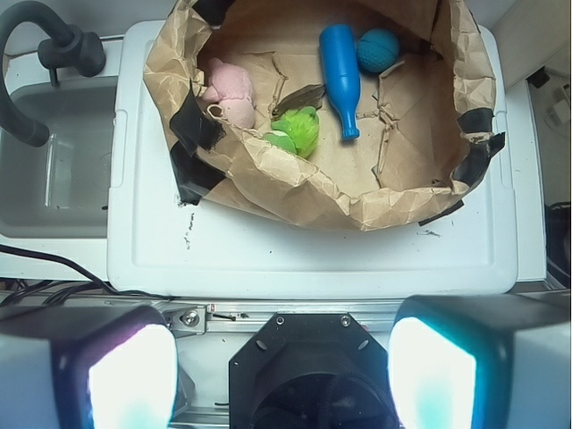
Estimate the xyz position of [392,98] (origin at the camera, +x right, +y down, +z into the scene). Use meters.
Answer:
(0.123, -0.122, 0.294)

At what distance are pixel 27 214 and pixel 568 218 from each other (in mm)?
587

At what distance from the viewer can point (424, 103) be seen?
290 mm

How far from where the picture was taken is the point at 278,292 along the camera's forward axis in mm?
283

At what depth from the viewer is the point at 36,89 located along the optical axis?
32.1 cm

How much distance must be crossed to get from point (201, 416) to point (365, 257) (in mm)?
221

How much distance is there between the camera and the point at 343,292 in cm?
28.1

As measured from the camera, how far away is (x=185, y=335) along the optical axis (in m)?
0.284

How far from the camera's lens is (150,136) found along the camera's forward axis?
11.86 inches

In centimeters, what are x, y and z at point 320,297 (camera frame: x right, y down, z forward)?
(4.7, 7.5, 28.2)

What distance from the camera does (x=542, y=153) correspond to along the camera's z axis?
288 millimetres

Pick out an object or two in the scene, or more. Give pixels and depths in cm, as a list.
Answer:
- green plush turtle [299, 129]: 25.8 cm
- teal ball [377, 50]: 26.7 cm

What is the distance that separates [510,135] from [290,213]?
10.64 inches

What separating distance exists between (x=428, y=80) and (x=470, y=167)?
16.5cm

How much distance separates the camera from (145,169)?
0.979ft
